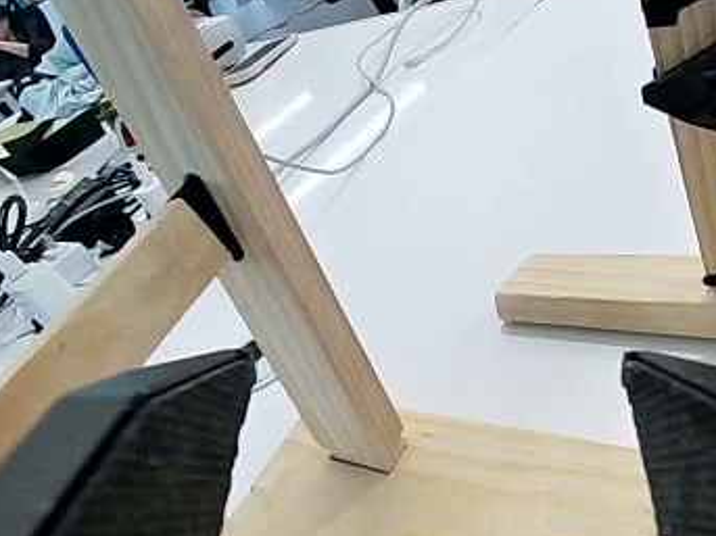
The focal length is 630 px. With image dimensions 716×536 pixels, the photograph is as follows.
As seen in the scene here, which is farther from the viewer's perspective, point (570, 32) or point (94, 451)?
point (570, 32)

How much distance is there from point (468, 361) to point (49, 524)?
0.866 ft

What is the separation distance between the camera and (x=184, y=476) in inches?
3.08

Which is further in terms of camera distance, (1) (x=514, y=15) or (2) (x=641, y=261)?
(1) (x=514, y=15)

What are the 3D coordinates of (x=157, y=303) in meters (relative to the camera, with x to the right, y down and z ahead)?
(-0.059, 0.011, 0.196)

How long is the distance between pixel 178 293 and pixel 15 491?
0.463 ft

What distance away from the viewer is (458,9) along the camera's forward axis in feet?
2.657

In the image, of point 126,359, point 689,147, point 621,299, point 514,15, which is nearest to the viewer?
point 126,359

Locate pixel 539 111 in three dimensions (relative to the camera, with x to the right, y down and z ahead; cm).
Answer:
(14.1, -12.0, 48.6)

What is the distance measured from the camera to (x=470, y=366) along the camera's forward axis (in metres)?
0.304

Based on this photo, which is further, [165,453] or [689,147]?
[689,147]

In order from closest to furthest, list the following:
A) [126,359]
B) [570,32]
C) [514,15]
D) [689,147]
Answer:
[126,359] < [689,147] < [570,32] < [514,15]

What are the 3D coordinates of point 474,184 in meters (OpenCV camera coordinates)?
(0.084, -0.059, 0.448)

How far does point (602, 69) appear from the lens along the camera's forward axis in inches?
19.35

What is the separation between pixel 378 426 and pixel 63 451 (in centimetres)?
18.2

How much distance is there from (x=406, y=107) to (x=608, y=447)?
0.480m

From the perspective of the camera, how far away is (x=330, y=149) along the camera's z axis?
639 mm

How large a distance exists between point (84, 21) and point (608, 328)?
0.228m

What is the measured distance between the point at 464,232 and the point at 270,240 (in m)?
0.215

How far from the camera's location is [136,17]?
0.193 meters

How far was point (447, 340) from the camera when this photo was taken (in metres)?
0.327

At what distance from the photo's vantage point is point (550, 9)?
0.654 metres

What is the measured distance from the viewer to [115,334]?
18.6cm
